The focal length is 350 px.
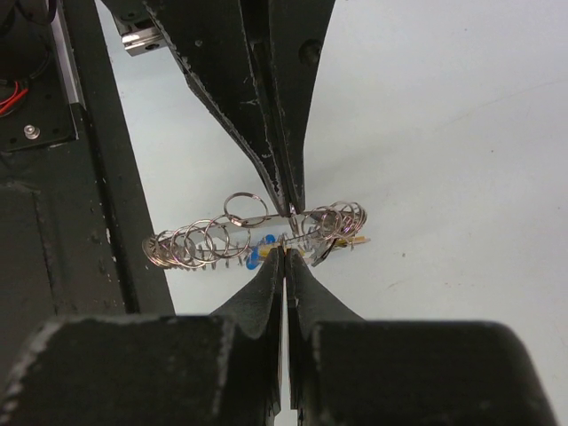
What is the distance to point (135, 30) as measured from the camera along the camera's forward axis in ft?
0.44

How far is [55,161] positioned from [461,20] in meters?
0.53

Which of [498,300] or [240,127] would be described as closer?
[240,127]

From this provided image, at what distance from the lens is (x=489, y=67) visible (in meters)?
0.46

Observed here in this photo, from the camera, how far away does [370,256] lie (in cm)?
37.7

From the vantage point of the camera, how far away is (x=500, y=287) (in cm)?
39.1

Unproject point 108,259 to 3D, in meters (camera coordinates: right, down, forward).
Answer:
(-0.176, 0.043, 0.337)

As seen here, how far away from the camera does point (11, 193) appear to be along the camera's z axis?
0.34 m

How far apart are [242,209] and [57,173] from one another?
0.19 m

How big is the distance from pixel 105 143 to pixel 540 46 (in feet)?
1.90

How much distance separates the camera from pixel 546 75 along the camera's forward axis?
467mm

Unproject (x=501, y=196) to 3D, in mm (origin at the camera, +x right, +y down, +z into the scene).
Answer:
(259, -23, 417)

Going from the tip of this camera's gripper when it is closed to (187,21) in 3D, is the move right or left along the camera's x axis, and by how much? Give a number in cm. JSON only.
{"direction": "left", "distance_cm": 2.4}

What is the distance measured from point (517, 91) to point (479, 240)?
0.22 metres

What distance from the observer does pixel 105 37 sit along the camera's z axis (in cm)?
39.1

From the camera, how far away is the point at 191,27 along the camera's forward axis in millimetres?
86

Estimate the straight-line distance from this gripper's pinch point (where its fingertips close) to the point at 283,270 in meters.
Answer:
0.03

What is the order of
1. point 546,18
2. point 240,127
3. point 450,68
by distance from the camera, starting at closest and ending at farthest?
point 240,127 → point 450,68 → point 546,18

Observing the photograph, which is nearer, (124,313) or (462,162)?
(124,313)

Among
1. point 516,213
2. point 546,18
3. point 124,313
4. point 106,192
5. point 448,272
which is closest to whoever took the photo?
point 124,313

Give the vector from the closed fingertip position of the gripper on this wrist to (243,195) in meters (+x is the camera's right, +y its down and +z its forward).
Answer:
(-0.046, -0.038, 0.221)

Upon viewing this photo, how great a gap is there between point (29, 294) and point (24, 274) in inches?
0.76

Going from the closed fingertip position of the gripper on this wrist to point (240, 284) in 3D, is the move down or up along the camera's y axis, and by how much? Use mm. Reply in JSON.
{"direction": "down", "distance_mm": 53}

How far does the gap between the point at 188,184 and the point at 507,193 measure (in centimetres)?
37.6

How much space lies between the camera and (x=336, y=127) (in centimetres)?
40.5

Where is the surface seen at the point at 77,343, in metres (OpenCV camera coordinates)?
(-0.020, 0.012, 0.033)

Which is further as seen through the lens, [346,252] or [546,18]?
[546,18]
